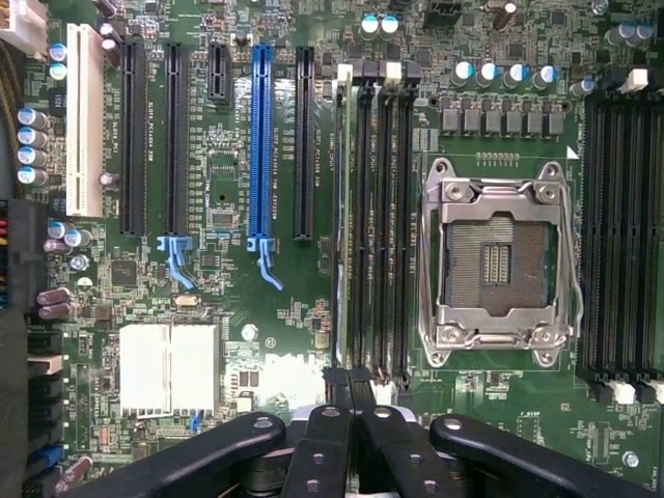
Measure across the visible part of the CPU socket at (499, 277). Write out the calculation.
Physical span ≈ 8.3 cm
Opposite edges: (499, 348), (501, 179)
Span in the image = sqrt((501 - 499)^2 + (348 - 179)^2) = 169 px
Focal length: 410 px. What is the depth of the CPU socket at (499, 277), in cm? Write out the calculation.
Distance from the camera = focal length * physical span / span in the image = 410 * 8.3 / 169 = 20.1 cm
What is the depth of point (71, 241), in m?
0.190
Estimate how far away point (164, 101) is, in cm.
19.4
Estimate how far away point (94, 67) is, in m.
0.187
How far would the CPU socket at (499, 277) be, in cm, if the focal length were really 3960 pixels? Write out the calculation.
Distance from the camera = focal length * physical span / span in the image = 3960 * 8.3 / 169 = 194.5 cm
